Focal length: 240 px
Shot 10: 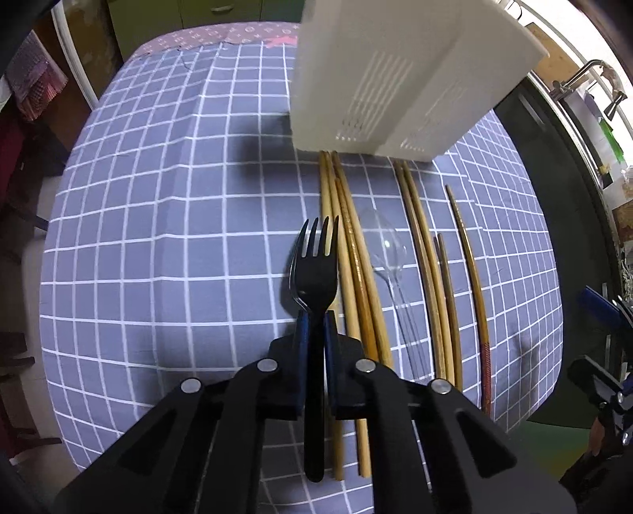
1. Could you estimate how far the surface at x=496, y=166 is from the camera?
Estimated at 23.3 cm.
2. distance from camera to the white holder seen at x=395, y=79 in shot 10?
Around 10.4 cm.
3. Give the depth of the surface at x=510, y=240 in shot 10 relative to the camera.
20.4 cm, roughly.
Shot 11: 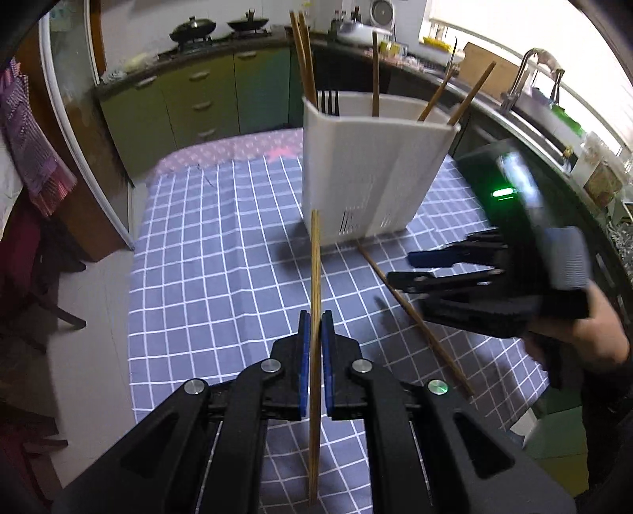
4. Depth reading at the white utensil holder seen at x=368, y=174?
It's about 20.4 cm away.
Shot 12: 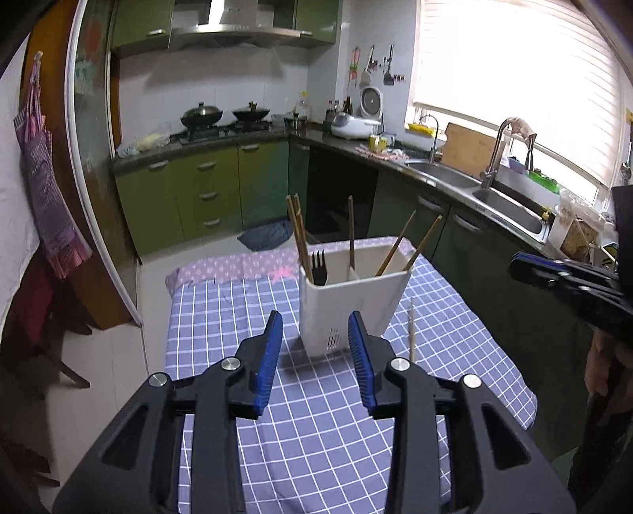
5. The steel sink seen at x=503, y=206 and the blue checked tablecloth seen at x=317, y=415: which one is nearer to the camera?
Looks like the blue checked tablecloth.
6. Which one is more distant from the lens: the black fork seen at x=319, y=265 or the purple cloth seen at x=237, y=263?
The purple cloth is the more distant one.
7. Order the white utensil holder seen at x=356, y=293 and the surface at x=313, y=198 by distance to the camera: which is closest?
The white utensil holder seen at x=356, y=293, it seems.
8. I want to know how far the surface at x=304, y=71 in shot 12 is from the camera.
Its depth is about 184.9 cm.
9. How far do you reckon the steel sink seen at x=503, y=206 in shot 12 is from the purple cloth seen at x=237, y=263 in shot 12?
Roughly 108.3 cm.
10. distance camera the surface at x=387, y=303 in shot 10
I'd estimate 15.7 cm.
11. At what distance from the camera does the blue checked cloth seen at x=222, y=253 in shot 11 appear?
Depth: 27.0 cm.
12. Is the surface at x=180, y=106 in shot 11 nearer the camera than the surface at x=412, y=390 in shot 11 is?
No
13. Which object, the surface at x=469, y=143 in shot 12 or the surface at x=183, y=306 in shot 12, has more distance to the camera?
The surface at x=469, y=143 in shot 12, I'd say.
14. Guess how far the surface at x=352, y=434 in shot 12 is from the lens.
About 26.1 cm.
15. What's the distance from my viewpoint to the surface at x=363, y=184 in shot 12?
Depth: 120.5 cm.
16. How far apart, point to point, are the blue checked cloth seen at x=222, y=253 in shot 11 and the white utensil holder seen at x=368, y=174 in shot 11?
It comes to 18.3 cm.
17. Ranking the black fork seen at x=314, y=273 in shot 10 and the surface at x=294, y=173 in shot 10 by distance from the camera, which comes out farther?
I'd go with the surface at x=294, y=173 in shot 10.
